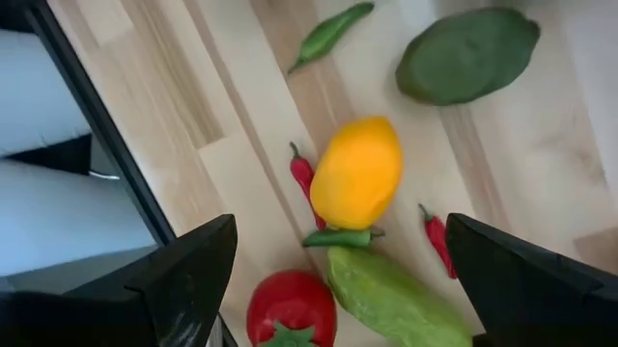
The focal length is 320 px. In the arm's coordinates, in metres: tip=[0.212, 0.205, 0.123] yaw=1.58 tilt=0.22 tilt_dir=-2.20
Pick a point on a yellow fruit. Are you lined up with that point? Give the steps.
Yellow fruit: pixel (356, 173)
Where the gripper would land: (355, 176)
Gap right in the image ~ 0.001 m
Gap up in the image ~ 0.001 m
Image right, in the arm's axes = (cos(yaw), sin(yaw)) = (cos(1.58), sin(1.58)) = (-0.009, 1.000)
Image up, in the arm's axes = (-sin(yaw), cos(yaw)) = (-1.000, -0.009)
Move = gap right * image right + gap up * image up = 0.001 * (-0.009, 1.000) + 0.001 * (-1.000, -0.009) = (-0.001, 0.001) m
New position = tip + move = (0.212, 0.205) + (-0.001, 0.001) = (0.211, 0.206) m
Distance to move = sqrt((-0.001)**2 + 0.001**2) = 0.001 m
Lined up (within 0.02 m)? 0.001 < 0.02, so yes
